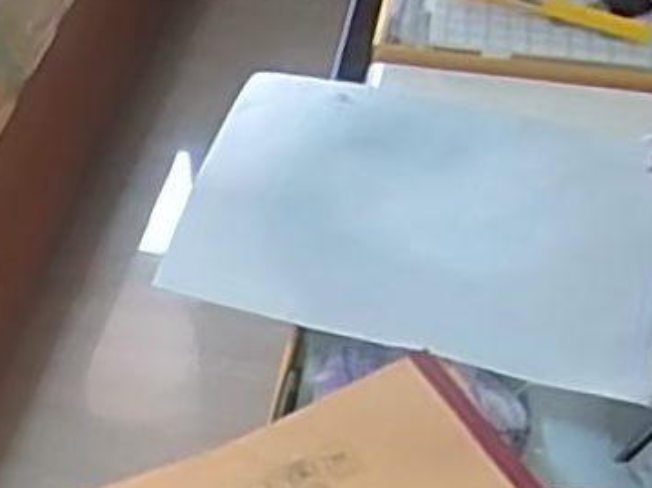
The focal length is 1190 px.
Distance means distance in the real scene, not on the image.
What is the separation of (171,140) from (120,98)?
0.368 feet

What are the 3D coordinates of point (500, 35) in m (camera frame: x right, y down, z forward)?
(0.116, -0.139, 0.802)

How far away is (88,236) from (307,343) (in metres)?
1.27

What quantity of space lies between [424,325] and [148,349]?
1.32 meters

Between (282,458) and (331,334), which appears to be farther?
(331,334)

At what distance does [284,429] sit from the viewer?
19.15 inches

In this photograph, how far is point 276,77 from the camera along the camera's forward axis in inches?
25.57

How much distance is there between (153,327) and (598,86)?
1.16 metres

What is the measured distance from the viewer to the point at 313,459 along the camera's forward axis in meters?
0.48

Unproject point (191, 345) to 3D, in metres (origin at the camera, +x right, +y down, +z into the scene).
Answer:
(-0.206, 0.156, 1.819)

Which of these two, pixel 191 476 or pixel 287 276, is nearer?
pixel 191 476

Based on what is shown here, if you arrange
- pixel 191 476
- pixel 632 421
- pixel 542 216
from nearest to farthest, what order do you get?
pixel 191 476
pixel 632 421
pixel 542 216

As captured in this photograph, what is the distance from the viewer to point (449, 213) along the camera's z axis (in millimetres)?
588

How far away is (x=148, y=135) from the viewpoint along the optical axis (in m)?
2.05

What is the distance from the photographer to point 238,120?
0.64 meters

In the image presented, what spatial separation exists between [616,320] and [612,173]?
0.09 metres

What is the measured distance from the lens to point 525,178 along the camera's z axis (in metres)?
0.60

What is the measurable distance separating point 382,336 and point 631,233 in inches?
5.17

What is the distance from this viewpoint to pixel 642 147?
60.8cm

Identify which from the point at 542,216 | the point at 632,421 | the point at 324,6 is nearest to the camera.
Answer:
the point at 632,421

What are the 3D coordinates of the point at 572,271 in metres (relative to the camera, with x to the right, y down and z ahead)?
(0.116, 0.013, 0.561)

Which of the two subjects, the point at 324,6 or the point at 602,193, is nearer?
the point at 602,193

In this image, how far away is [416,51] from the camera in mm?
799
